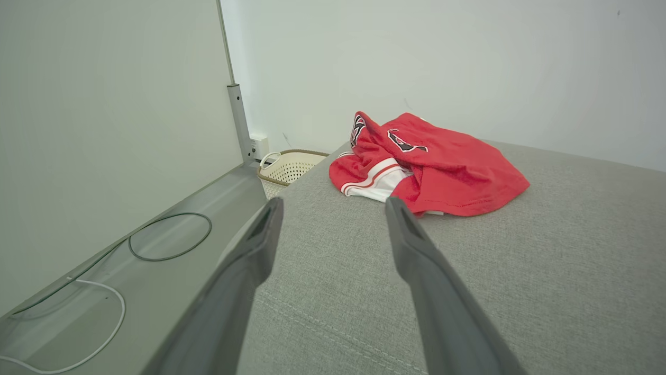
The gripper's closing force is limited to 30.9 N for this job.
distance from camera to point (585, 279) in cm?
21.5 centimeters

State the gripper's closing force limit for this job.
30.9 N

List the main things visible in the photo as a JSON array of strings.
["red and white garment", "grey surface", "cream basket", "white cable", "dark cable", "white wall", "gripper fingers"]

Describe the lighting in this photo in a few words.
Bright, even indoor lighting

Estimate, in the real 3D scene, the distance from point (145, 146) to the garment located at (432, 165). Report lengths in cm.
70.8 centimeters

Of point (112, 348) and the garment located at (432, 165), which sits deeper in the scene?
point (112, 348)

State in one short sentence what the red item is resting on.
The red garment is resting on a grey fabric-like surface.

